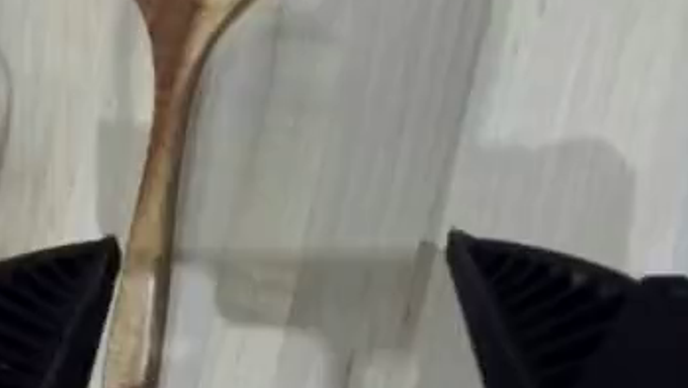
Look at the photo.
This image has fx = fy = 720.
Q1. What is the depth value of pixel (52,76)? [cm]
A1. 26.3 centimeters or so.

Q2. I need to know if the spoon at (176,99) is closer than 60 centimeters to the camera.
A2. Yes.

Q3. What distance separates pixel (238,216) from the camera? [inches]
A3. I'd say 10.3 inches.

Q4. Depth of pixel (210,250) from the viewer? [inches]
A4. About 10.3 inches.

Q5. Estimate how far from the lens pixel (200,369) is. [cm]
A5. Pixel (200,369) sits about 26.6 centimeters away.

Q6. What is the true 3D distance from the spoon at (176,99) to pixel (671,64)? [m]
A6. Close to 0.164 meters.

